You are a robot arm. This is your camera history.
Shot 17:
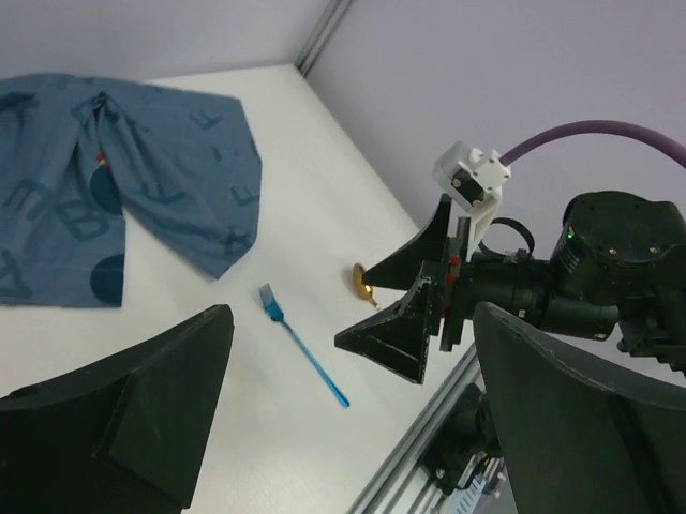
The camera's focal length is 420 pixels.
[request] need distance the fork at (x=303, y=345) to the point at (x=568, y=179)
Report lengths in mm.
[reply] 543 mm
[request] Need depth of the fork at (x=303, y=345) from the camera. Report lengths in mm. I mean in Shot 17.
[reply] 614 mm
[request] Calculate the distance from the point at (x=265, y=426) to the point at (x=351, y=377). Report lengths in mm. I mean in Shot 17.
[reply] 155 mm
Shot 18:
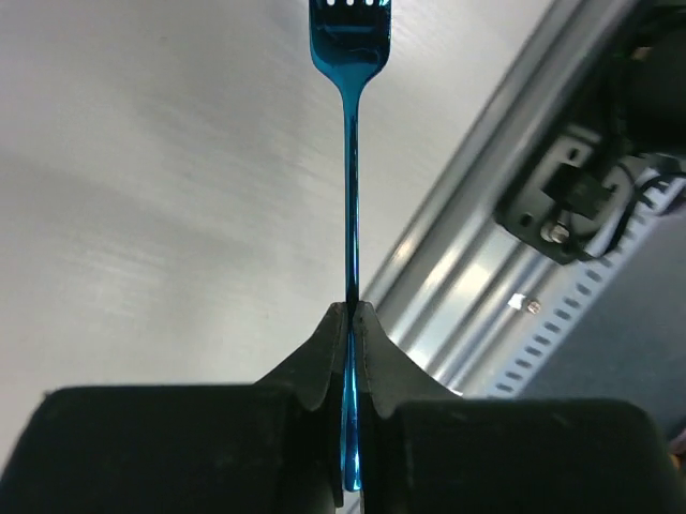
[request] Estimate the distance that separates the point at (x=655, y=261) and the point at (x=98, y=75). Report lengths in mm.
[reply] 346 mm
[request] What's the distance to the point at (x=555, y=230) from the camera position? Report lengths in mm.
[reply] 231 mm
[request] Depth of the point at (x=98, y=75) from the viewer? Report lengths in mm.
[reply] 147 mm
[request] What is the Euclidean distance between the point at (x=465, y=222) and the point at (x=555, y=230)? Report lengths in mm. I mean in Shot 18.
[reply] 52 mm
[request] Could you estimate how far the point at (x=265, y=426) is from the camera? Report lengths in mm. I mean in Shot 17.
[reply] 530 mm
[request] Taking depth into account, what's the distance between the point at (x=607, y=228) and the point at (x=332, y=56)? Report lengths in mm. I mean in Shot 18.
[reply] 211 mm
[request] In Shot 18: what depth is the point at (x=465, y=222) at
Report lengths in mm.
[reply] 227 mm
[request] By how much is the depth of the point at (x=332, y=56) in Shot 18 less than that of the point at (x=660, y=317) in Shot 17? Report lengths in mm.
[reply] 166 mm
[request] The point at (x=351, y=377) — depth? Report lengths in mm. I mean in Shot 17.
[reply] 636 mm
